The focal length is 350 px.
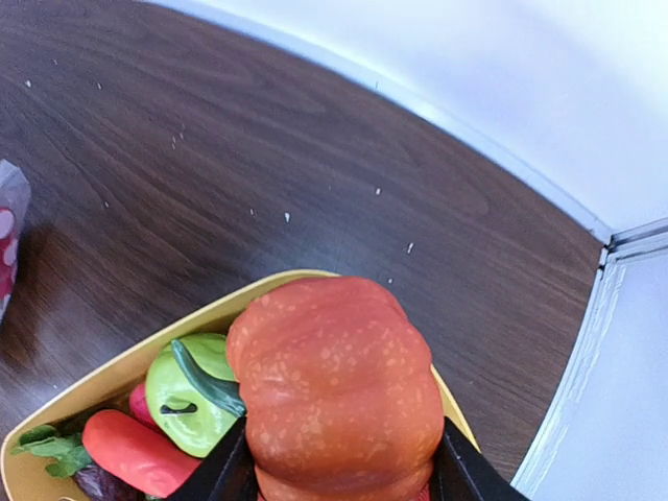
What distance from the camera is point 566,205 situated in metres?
0.350

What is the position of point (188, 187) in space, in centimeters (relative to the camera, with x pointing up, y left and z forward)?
(5.6, 13.9, 30.4)

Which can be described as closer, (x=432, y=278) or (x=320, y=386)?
(x=320, y=386)

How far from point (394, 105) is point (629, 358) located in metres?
0.369

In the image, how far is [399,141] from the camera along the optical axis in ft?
1.097

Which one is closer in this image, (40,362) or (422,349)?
(422,349)

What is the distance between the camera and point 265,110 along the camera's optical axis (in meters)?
0.326

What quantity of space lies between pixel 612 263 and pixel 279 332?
0.433 meters

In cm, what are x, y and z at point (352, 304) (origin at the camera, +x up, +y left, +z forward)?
(-1.5, -0.3, 9.1)

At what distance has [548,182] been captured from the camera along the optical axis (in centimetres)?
35.2

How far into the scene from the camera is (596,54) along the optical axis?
19.7cm

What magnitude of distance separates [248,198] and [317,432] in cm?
26.6

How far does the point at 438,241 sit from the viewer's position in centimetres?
31.9

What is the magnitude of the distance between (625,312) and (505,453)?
21.0 cm

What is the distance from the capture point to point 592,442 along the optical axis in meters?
0.261

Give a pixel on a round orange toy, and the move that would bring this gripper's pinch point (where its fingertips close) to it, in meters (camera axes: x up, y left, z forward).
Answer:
(334, 397), offset (0.022, 0.003, -0.020)

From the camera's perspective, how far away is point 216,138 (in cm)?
31.6

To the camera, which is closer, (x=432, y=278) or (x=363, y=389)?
(x=363, y=389)
